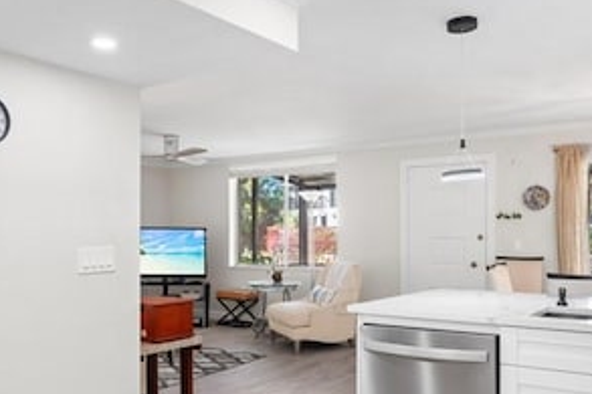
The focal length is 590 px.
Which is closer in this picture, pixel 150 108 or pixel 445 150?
pixel 150 108

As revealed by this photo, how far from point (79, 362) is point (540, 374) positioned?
2.11 metres

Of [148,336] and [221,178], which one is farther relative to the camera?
[221,178]

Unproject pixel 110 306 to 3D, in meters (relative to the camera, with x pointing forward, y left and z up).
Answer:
(3.04, 0.97, -0.57)

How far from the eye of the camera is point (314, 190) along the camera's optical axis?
827 centimetres

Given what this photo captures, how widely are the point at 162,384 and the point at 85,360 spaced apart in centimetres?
214

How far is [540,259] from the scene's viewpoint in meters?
5.98

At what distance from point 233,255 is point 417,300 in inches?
233

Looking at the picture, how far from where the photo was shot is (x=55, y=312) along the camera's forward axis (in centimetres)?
278

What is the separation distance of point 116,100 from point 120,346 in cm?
130

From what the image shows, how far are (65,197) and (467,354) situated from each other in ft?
6.50

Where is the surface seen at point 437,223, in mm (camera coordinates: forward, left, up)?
(6762, -1592, -316)

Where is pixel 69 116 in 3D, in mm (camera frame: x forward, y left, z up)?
(2915, 1108, 386)

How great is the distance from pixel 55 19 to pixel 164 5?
450 mm

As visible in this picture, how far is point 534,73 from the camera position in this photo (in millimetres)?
4220

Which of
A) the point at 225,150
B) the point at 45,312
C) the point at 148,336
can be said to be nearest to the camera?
the point at 45,312

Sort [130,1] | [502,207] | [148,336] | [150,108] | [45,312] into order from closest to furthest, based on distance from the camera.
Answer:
[130,1] < [45,312] < [148,336] < [150,108] < [502,207]

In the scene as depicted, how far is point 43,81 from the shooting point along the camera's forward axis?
2.81 meters

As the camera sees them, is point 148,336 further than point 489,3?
Yes

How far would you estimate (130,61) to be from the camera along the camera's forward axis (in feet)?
9.26

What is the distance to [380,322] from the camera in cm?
263

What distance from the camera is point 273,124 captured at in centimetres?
612

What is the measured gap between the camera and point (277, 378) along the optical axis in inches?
203
